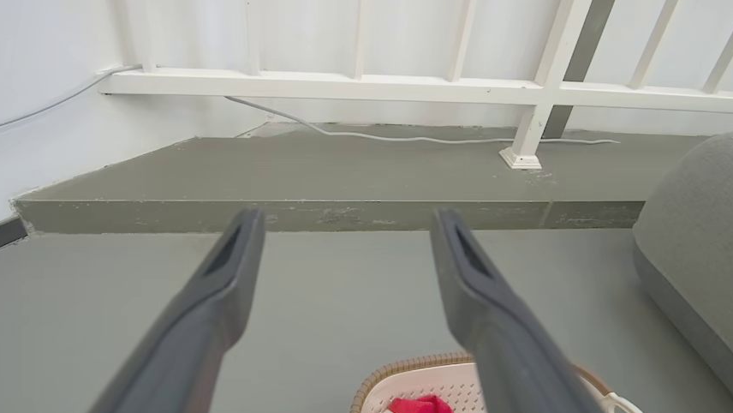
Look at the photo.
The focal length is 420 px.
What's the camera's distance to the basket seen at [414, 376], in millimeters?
467 mm

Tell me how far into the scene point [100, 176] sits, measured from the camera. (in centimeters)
77.3 cm

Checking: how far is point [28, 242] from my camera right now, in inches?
28.2 in

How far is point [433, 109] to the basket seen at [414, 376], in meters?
0.793 m

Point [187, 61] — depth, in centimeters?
83.4 cm

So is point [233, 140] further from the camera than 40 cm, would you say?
Yes

